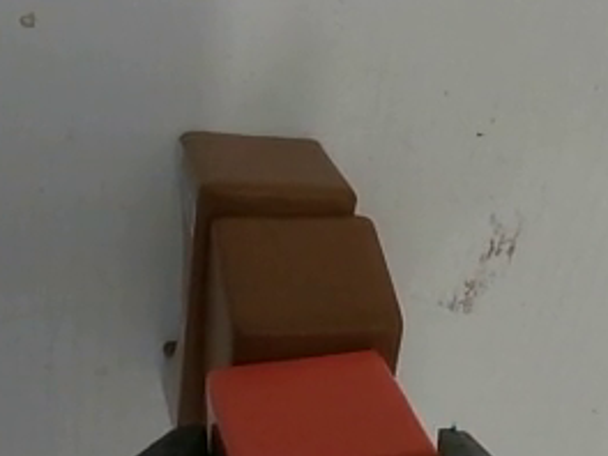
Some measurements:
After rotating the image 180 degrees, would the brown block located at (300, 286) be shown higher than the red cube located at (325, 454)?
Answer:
No.
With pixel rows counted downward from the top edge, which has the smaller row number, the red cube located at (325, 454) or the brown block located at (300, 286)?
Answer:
The brown block.
